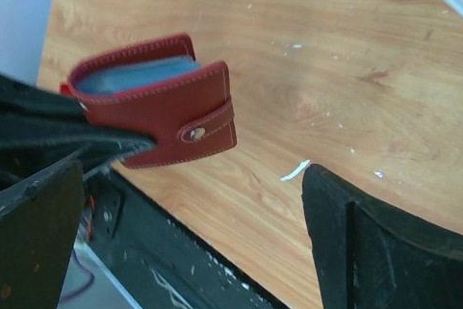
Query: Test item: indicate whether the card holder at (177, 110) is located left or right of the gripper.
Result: Left, I think.
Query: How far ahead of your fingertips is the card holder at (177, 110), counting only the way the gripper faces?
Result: Roughly 6.7 cm.
